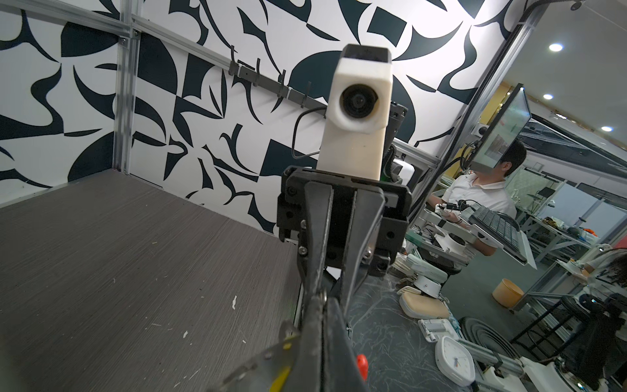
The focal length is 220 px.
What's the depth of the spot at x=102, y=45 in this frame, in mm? 606mm
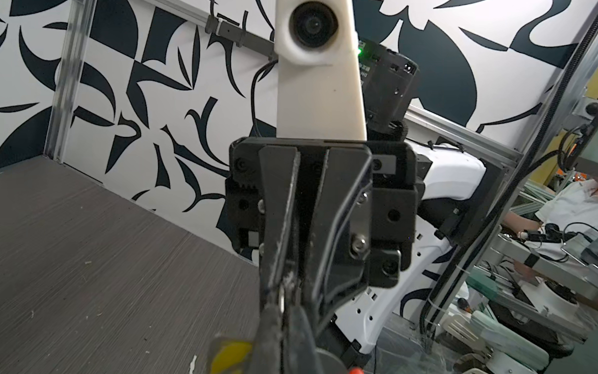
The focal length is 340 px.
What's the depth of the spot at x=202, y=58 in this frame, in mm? 738mm
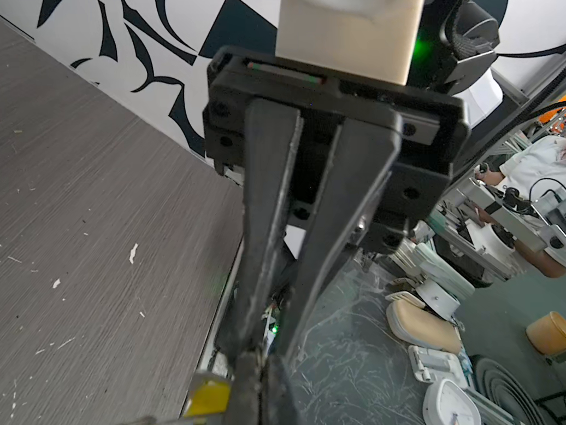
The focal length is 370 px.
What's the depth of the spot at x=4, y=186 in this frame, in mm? 485mm
